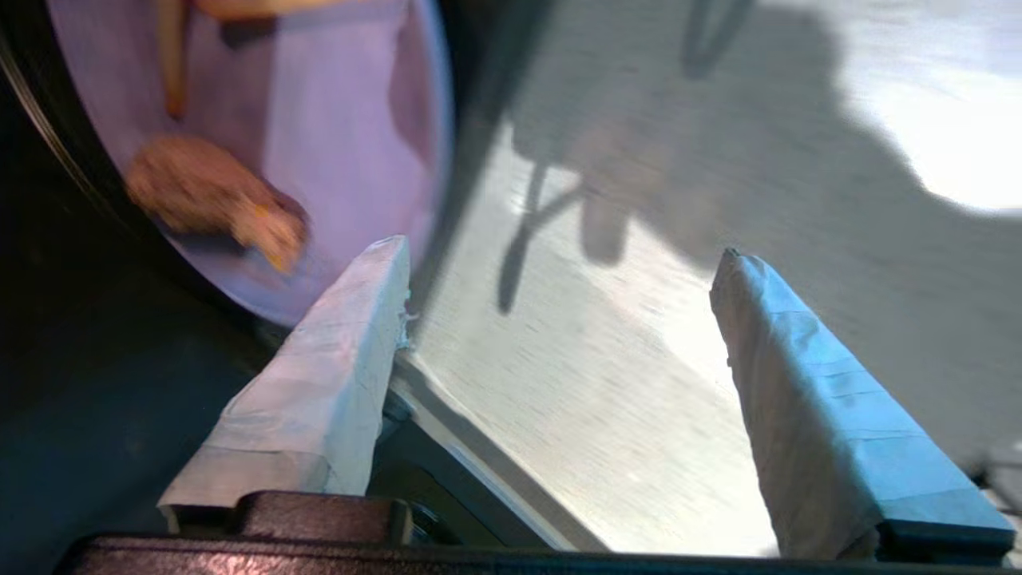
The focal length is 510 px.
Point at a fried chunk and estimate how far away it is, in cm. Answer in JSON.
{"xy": [199, 192], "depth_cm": 22.0}
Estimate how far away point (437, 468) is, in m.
0.33
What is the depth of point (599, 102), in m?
0.22
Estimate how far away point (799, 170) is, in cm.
19.3
